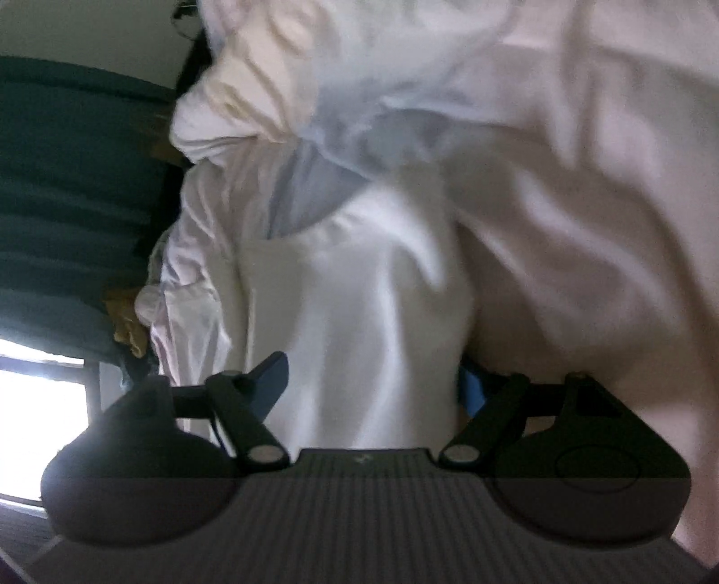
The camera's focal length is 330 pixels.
**How much more depth does pixel <434, 99> have than pixel <307, 493> (centimetres)? Spell it out.**
thirteen centimetres

**Work out how far pixel <362, 56> is from the camera's viewpoint. Give it in centimetres. Spell it out.**
twenty-two centimetres

**Guess how far pixel <410, 44> is from the lens. Give it in centimetres. Spell it out.**
eighteen centimetres

**What's the depth to pixel <95, 266> (centimetres)? Spell it out.**
one hundred nineteen centimetres

**How much is the distance from pixel <503, 508> to pixel <153, 280> (centimetres)? Spell it out.**
one hundred twenty-four centimetres

**Of pixel <153, 280> and pixel <503, 508>, which is a longer way from the camera?**
pixel <153, 280>

**Measure pixel <95, 266> to pixel <410, 44>, straight line. Give it in centimetres. Spell it out.**
one hundred sixty-five centimetres

